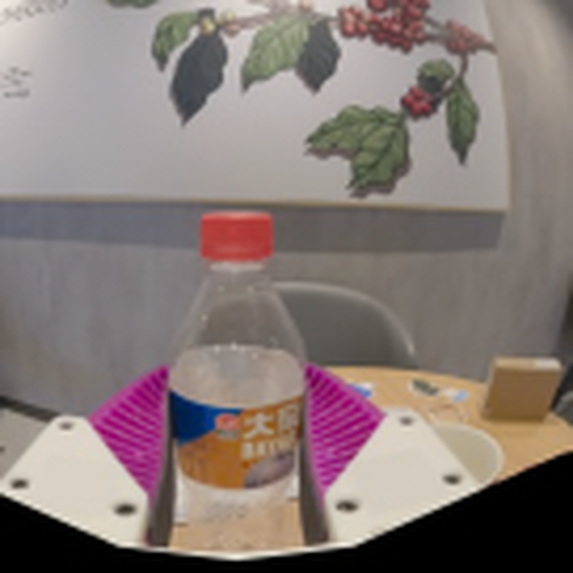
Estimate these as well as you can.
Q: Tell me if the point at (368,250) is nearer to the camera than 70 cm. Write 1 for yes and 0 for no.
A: 0
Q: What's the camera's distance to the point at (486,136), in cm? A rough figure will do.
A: approximately 123 cm
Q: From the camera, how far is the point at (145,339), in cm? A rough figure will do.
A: approximately 135 cm
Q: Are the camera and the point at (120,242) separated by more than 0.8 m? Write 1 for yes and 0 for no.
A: 1
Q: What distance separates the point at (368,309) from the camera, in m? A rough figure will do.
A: approximately 1.12 m
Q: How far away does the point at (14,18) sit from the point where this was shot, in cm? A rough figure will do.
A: approximately 90 cm
